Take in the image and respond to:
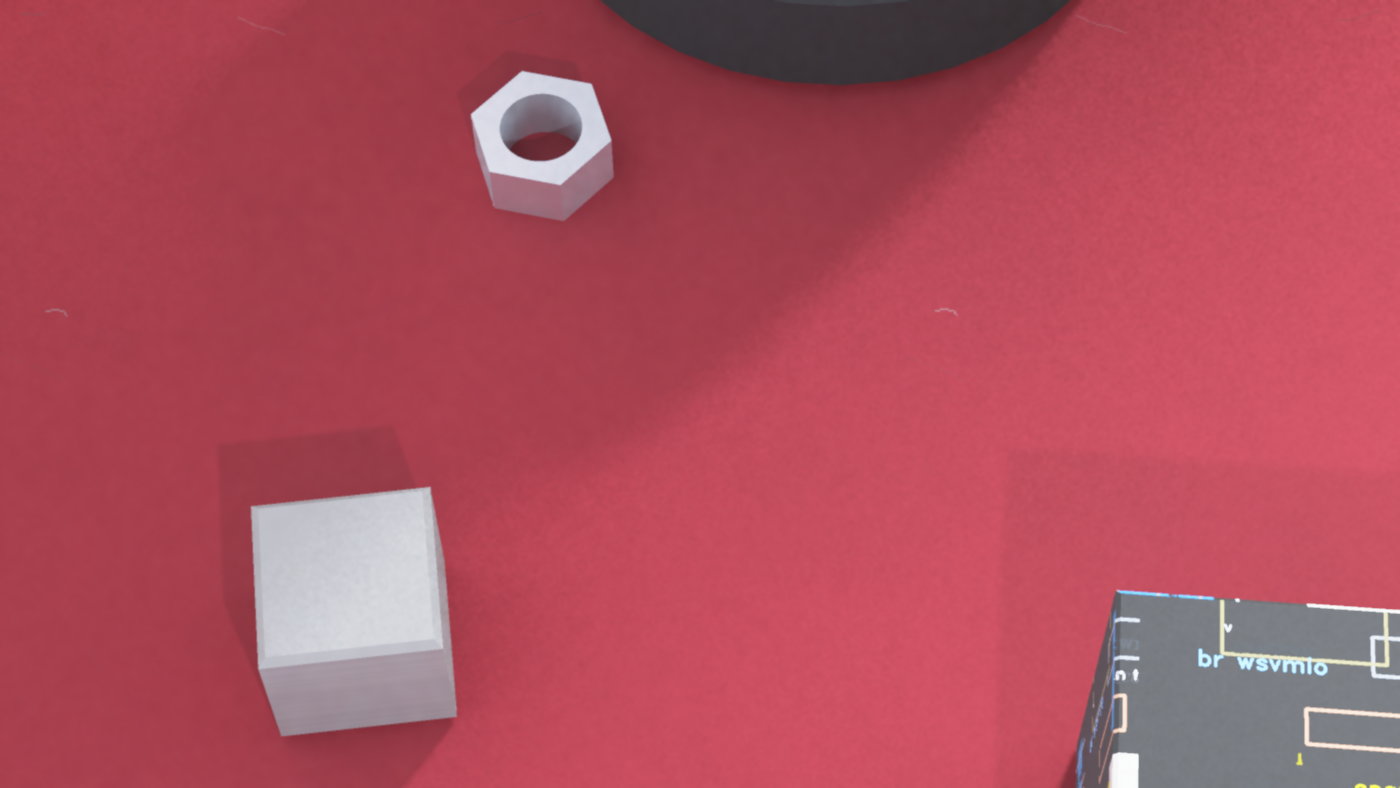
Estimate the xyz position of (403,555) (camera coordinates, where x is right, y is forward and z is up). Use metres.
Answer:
(-0.053, 0.528, -0.029)

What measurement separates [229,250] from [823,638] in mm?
149

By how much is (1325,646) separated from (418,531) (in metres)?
0.162

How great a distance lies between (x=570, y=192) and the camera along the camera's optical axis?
596 mm

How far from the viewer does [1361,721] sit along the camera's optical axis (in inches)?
18.62

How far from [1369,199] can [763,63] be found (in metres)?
0.128

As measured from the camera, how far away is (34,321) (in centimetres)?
59.2

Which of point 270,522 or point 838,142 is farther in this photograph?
point 838,142

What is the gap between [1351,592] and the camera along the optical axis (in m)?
0.558

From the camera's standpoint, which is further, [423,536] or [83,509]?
[83,509]

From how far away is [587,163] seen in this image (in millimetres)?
594

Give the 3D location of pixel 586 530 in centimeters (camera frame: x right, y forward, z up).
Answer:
(-2.2, 56.7, -2.6)

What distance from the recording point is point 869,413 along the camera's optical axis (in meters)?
0.579

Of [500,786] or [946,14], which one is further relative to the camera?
[946,14]

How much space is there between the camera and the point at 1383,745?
1.545 ft

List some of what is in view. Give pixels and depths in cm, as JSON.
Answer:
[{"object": "cube", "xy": [352, 611], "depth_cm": 52.2}]

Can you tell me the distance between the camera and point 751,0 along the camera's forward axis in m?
0.594

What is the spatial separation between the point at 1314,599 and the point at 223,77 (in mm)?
251
